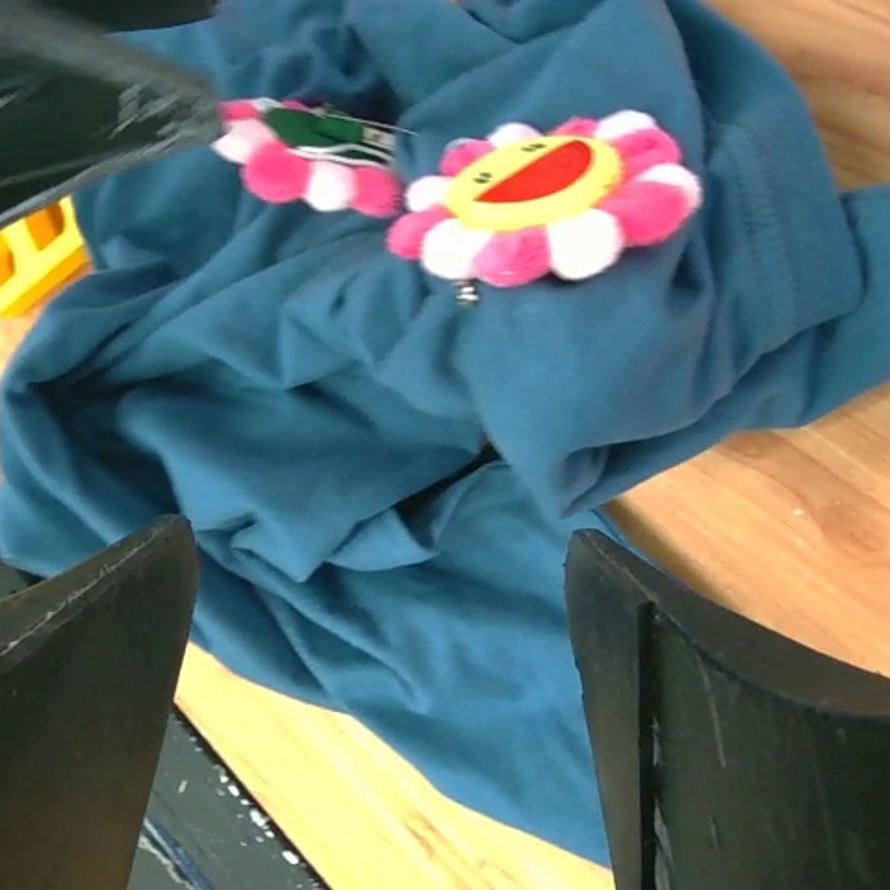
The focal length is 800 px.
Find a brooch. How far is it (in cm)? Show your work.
Pixel: (540, 203)
Opposite edges: (390, 232), (692, 173)
Size in pixels = sqrt((692 - 390)^2 + (232 - 173)^2) = 308 px
Physical size ≈ 6.8 cm
Distance = focal length * physical size / size in pixels = 800 * 6.8 / 308 = 17.7 cm
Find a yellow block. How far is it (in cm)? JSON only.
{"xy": [26, 260], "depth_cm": 38.8}
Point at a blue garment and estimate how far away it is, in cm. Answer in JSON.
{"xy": [262, 384], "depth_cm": 28.4}
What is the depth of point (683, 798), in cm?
8.2
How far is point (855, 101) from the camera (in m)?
0.218
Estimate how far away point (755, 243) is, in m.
0.183
